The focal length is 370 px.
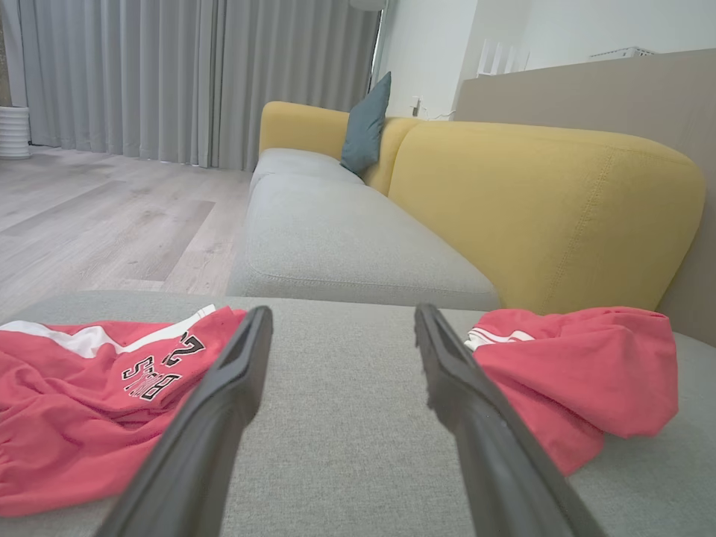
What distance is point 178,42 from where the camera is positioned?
121.74 inches

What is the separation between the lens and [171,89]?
320.6 cm

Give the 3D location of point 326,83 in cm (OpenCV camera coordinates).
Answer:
(-29.7, -174.4, 348.3)

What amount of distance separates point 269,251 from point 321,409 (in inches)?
18.65

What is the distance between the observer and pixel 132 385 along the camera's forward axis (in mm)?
257

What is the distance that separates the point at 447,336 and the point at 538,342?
28.1 cm

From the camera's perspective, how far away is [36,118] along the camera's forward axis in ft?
10.019

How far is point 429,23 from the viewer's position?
2262mm

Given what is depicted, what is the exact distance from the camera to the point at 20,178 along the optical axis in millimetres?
2097

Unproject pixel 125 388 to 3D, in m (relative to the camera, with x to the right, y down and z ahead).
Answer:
(-0.171, 0.088, 0.255)

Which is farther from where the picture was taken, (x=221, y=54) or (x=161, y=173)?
(x=221, y=54)

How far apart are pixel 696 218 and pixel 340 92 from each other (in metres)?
3.338

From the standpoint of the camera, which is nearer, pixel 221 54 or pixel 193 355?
pixel 193 355

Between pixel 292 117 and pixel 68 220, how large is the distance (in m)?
1.676

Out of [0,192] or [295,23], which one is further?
[295,23]

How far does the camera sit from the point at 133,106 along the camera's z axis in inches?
125.68

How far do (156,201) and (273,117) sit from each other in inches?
44.02

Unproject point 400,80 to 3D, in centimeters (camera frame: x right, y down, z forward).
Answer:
(30.8, -135.1, 267.9)

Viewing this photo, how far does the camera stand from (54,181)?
2.152 m

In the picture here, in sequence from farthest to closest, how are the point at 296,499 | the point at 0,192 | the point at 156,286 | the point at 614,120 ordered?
the point at 0,192, the point at 156,286, the point at 614,120, the point at 296,499

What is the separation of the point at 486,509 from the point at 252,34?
390.2 centimetres

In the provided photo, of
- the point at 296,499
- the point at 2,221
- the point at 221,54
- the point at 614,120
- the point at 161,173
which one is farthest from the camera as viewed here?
the point at 221,54

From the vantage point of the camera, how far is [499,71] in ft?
5.938
